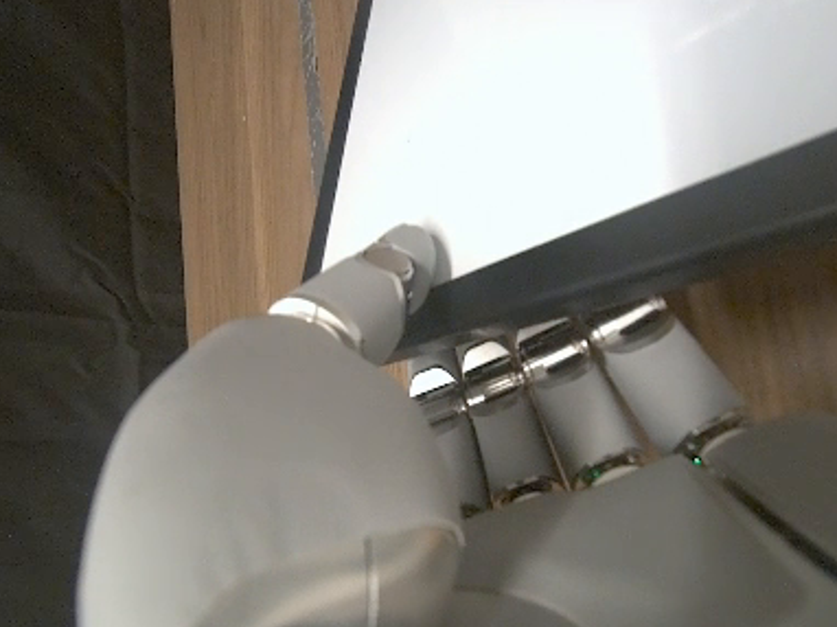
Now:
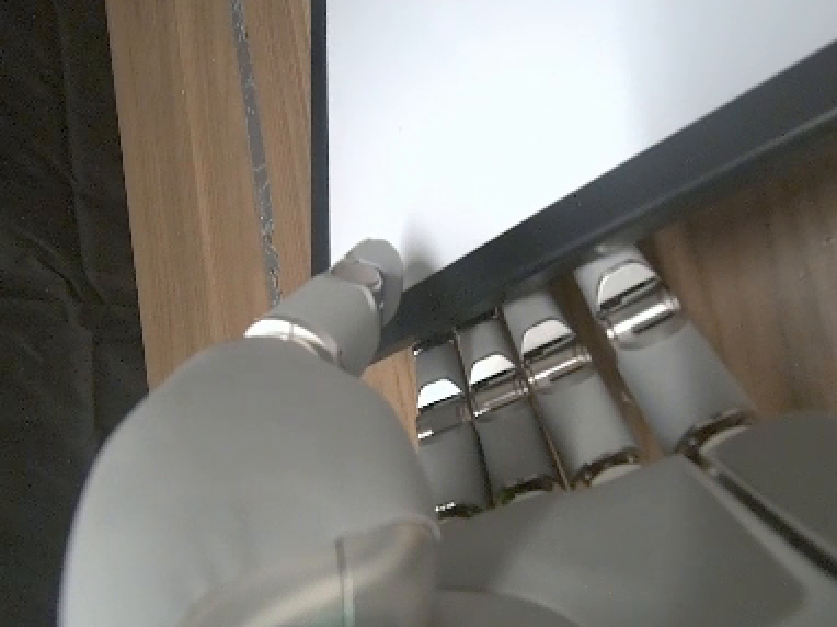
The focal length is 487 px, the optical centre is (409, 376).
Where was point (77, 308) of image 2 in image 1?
[127, 327]
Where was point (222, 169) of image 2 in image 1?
[282, 201]
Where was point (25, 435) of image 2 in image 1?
[69, 454]
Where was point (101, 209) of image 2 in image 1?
[156, 228]
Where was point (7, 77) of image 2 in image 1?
[73, 96]
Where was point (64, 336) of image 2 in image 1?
[113, 355]
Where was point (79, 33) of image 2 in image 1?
[144, 53]
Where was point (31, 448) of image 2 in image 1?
[75, 468]
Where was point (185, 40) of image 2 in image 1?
[250, 67]
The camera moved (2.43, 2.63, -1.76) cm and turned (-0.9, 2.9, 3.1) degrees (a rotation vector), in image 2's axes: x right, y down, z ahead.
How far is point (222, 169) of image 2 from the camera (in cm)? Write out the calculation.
Match in image 1: (282, 201)
Lens distortion: small, but non-square pixels can throw off triangulation
Depth ≈ 38.2 cm
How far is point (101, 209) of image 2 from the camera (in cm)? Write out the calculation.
Match in image 1: (156, 228)
Lens distortion: small, but non-square pixels can throw off triangulation
Depth ≈ 51.1 cm
